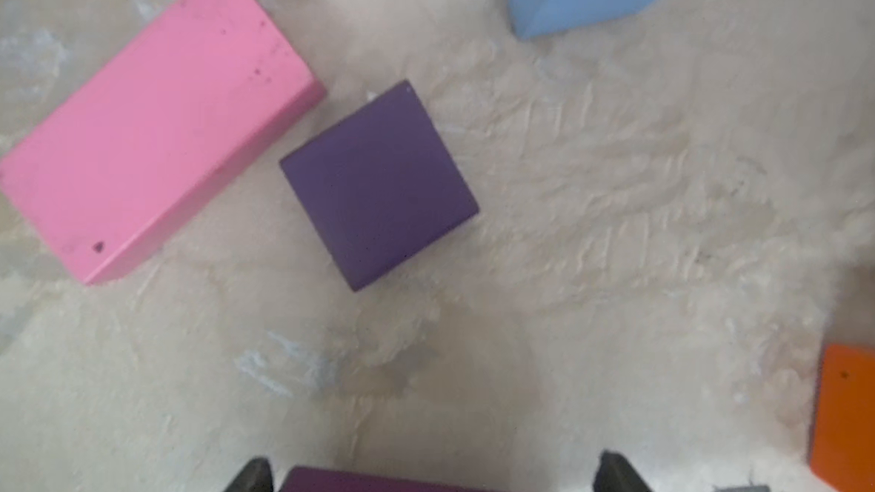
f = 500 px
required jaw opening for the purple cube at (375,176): 30 mm
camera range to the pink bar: 100 mm
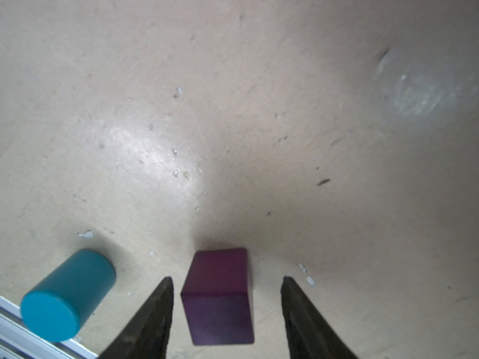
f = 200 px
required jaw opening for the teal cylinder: 28 mm
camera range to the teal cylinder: 95 mm
